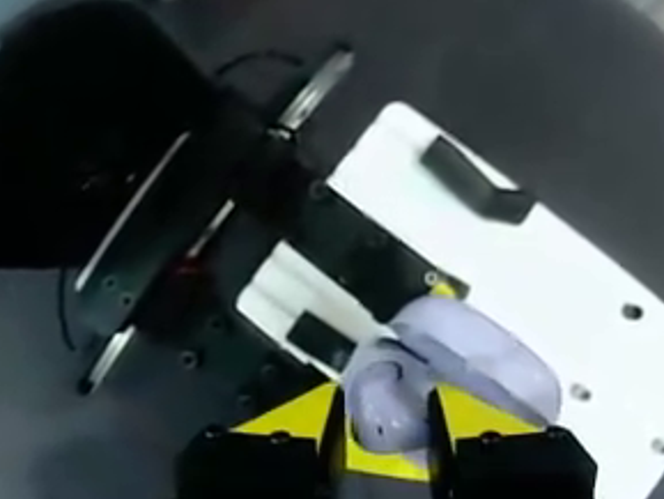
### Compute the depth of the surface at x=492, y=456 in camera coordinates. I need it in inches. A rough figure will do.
3

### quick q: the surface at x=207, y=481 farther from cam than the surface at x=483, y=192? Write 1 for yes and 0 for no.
0

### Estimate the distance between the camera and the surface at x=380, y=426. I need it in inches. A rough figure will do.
4

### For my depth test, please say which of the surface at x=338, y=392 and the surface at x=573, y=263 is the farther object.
surface at x=573, y=263

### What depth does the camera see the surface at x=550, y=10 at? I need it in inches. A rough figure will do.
11

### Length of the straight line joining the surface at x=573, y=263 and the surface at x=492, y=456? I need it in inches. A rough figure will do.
9

